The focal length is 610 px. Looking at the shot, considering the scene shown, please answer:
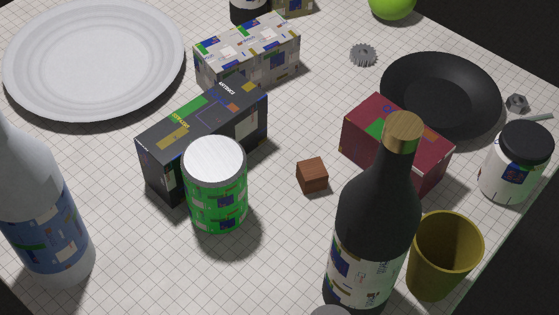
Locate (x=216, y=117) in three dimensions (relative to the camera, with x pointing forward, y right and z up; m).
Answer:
(0.735, -0.077, 0.049)

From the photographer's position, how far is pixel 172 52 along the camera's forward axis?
905mm

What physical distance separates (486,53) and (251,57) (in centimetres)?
38.1

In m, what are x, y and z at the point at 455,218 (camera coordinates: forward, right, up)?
(0.658, 0.190, -0.066)

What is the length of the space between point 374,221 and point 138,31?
0.577 metres

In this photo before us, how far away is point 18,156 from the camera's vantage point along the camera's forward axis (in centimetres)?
53.4

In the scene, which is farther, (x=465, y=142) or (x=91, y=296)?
(x=465, y=142)

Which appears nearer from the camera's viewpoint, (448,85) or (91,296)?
(91,296)

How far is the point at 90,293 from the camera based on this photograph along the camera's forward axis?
0.693 meters

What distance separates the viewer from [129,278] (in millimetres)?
705

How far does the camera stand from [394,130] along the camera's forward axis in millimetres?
458

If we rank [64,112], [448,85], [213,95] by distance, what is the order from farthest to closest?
[448,85]
[64,112]
[213,95]

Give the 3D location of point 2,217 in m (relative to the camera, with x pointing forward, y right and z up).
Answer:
(0.568, -0.259, -0.056)

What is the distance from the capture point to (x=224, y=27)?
0.967 m

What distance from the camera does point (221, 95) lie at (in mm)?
755

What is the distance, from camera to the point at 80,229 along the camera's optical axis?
65.9 cm

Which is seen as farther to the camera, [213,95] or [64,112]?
[64,112]

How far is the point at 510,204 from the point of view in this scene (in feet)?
2.532

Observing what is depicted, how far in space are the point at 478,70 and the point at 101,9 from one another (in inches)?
23.16

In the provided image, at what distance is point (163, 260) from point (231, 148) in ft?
0.527

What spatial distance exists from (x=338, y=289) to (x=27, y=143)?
336 millimetres

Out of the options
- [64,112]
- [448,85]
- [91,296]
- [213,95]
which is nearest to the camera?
[91,296]

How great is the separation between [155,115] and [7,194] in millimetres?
332
